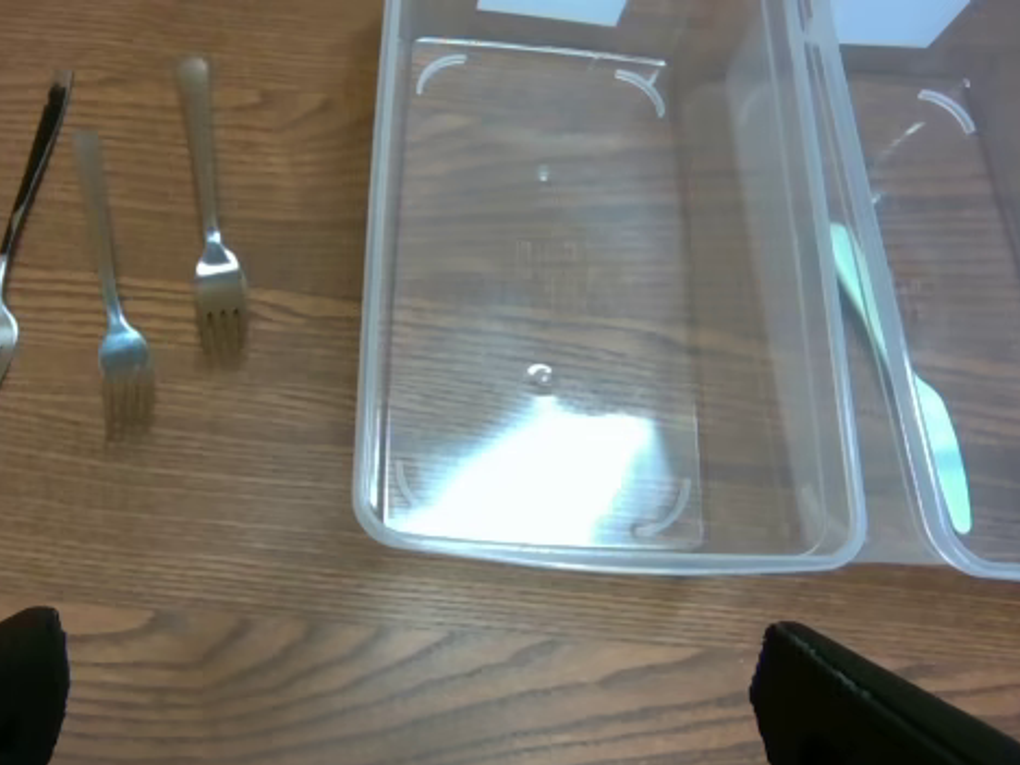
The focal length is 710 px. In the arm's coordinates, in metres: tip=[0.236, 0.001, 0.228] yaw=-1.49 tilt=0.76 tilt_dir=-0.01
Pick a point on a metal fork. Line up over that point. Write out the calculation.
Metal fork: pixel (221, 282)
Going straight down, the gripper lands at: (365, 622)
Offset right in the picture ≈ -0.078 m
Offset up in the picture ≈ 0.165 m
Picture right, in the arm's axes = (cos(yaw), sin(yaw)) = (cos(-1.49), sin(-1.49)) = (0.081, -0.997)
Picture up, in the arm's axes = (-sin(yaw), cos(yaw)) = (0.997, 0.081)
Move = offset right × picture right + offset up × picture up = -0.078 × (0.081, -0.997) + 0.165 × (0.997, 0.081) = (0.158, 0.091) m
Goal = tip + move = (0.236, 0.001) + (0.158, 0.091) = (0.394, 0.092) m
Length of the move = √(0.158² + 0.091²) = 0.182 m
Lined up before moving (within 0.02 m)? 0.182 ≥ 0.02, so no
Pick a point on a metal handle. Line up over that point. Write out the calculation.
Metal handle: pixel (190, 73)
Going straight down, the gripper lands at: (365, 622)
Offset right in the picture ≈ -0.107 m
Offset up in the picture ≈ 0.295 m
Picture right, in the arm's axes = (cos(yaw), sin(yaw)) = (cos(-1.49), sin(-1.49)) = (0.081, -0.997)
Picture up, in the arm's axes = (-sin(yaw), cos(yaw)) = (0.997, 0.081)
Move = offset right × picture right + offset up × picture up = -0.107 × (0.081, -0.997) + 0.295 × (0.997, 0.081) = (0.285, 0.131) m
Goal = tip + move = (0.236, 0.001) + (0.285, 0.131) = (0.521, 0.132) m
Length of the move = √(0.285² + 0.131²) = 0.314 m
Lined up before moving (within 0.02 m)? 0.314 ≥ 0.02, so no
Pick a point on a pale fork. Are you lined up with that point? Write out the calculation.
Pale fork: pixel (123, 356)
Going straight down, the gripper lands at: (365, 622)
Offset right in the picture ≈ -0.122 m
Offset up in the picture ≈ 0.124 m
Picture right, in the arm's axes = (cos(yaw), sin(yaw)) = (cos(-1.49), sin(-1.49)) = (0.081, -0.997)
Picture up, in the arm's axes = (-sin(yaw), cos(yaw)) = (0.997, 0.081)
Move = offset right × picture right + offset up × picture up = -0.122 × (0.081, -0.997) + 0.124 × (0.997, 0.081) = (0.114, 0.132) m
Goal = tip + move = (0.236, 0.001) + (0.114, 0.132) = (0.350, 0.133) m
Length of the move = √(0.114² + 0.132²) = 0.174 m
Lined up (within 0.02 m)? 0.174 ≥ 0.02, so no
